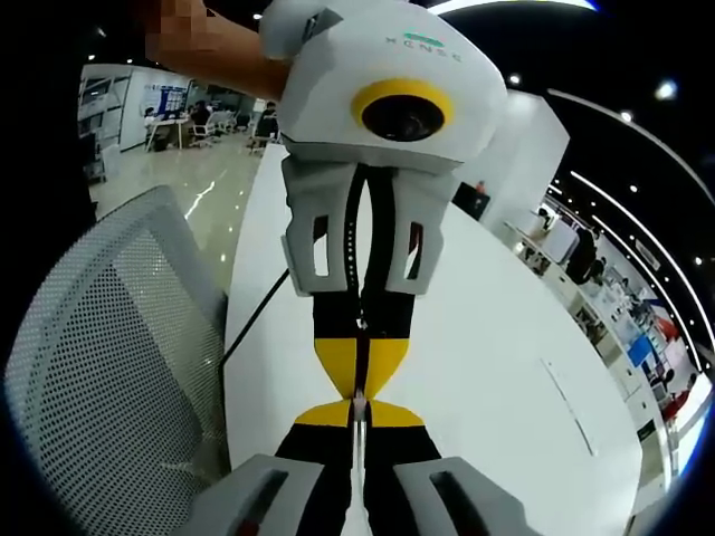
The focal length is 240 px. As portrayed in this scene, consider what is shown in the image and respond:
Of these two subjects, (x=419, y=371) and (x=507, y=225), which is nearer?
(x=419, y=371)

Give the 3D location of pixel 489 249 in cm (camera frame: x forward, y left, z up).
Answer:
(90.7, -57.8, 16.5)

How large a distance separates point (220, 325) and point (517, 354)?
52.4 centimetres

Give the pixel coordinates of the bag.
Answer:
(358,463)

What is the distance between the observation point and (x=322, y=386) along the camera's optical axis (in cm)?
23.3

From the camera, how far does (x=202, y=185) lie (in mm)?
2421

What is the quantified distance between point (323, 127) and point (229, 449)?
0.764 feet

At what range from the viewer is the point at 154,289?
0.165 metres

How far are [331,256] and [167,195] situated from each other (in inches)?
8.03

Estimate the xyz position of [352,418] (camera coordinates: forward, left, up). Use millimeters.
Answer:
(89, 2, -55)

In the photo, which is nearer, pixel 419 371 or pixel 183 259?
pixel 183 259

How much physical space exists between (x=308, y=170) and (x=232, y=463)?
225 mm

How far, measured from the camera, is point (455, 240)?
79.5cm

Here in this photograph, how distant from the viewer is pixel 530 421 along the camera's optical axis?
263 mm

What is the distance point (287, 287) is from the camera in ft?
1.085

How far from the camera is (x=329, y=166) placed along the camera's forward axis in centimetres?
9.6

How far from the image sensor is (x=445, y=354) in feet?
1.082

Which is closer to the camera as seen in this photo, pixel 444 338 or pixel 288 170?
pixel 288 170
